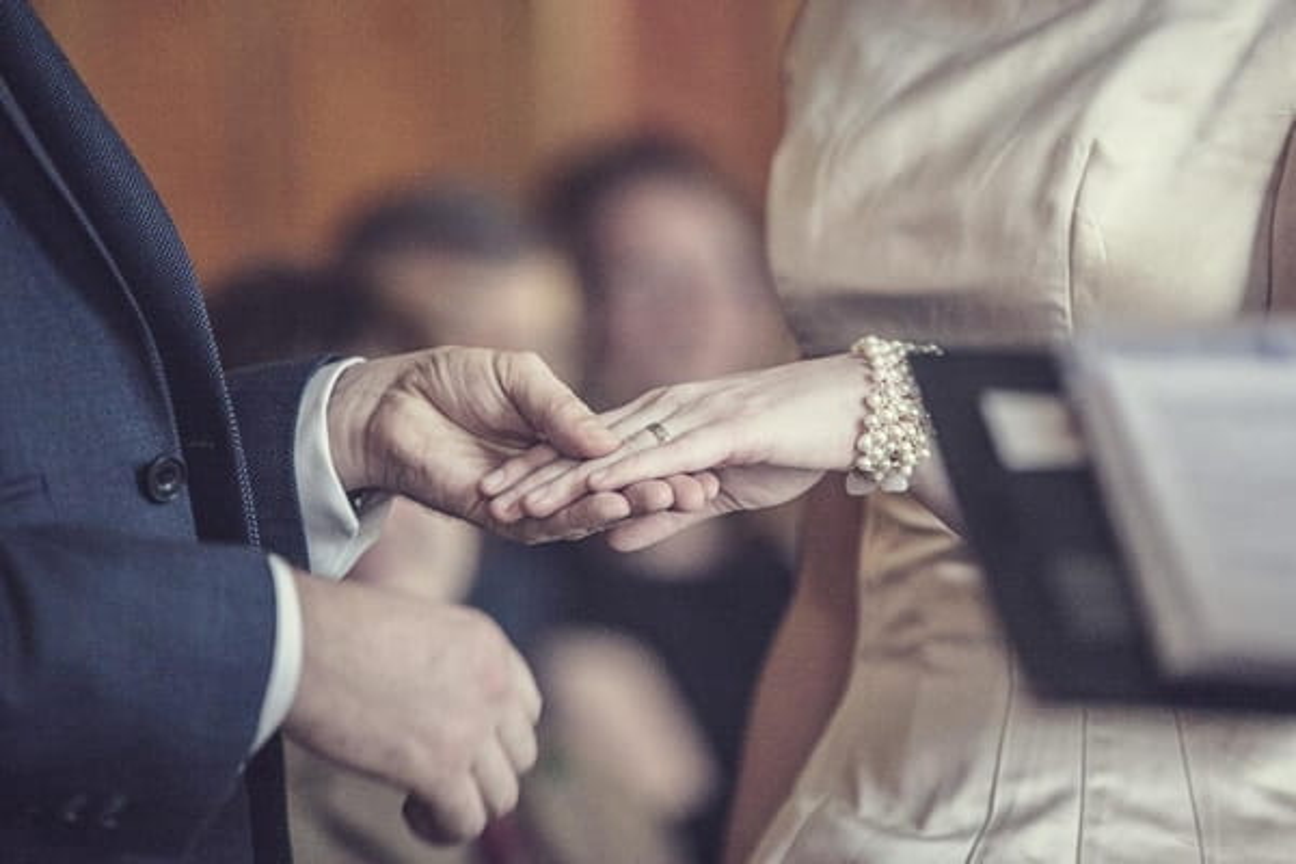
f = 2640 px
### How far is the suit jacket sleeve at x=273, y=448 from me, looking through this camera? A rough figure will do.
1.2m

